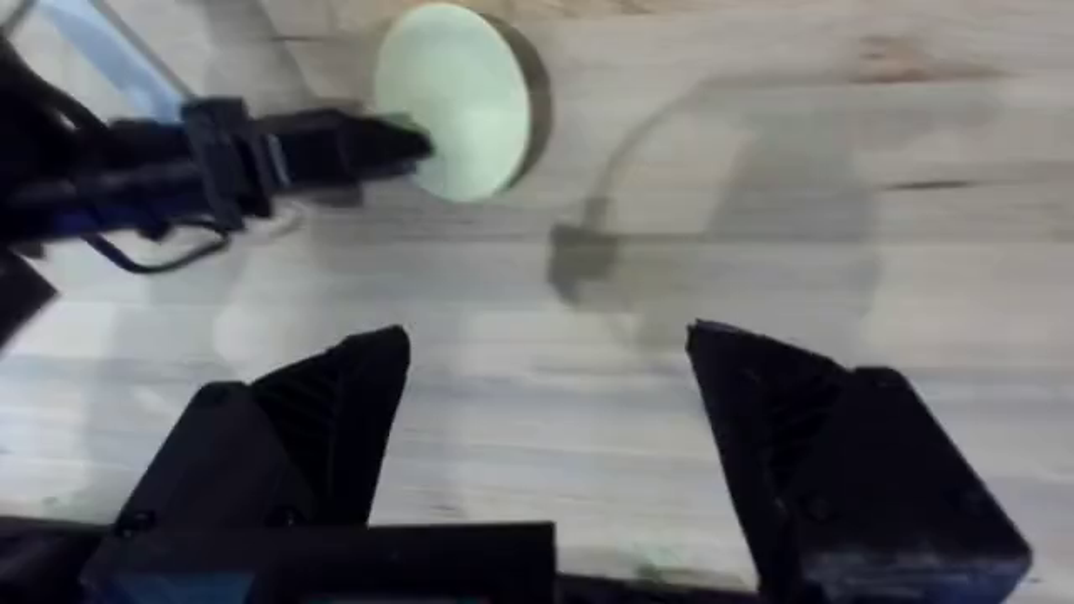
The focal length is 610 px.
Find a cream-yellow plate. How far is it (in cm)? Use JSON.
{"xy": [448, 84], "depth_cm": 38.2}
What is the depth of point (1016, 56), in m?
0.34
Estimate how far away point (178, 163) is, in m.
0.31
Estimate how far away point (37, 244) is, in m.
0.31
